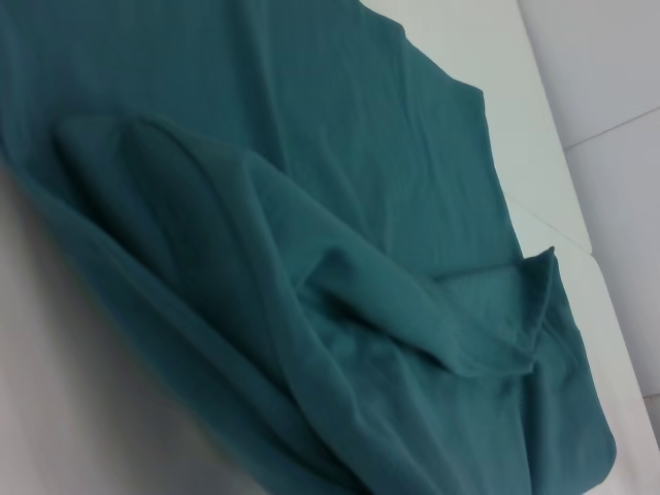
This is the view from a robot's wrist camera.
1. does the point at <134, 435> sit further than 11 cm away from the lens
yes
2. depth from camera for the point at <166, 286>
about 23.3 cm
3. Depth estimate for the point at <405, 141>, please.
about 49.1 cm
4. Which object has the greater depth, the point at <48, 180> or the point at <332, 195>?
the point at <332, 195>
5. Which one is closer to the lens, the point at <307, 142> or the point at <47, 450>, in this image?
the point at <47, 450>
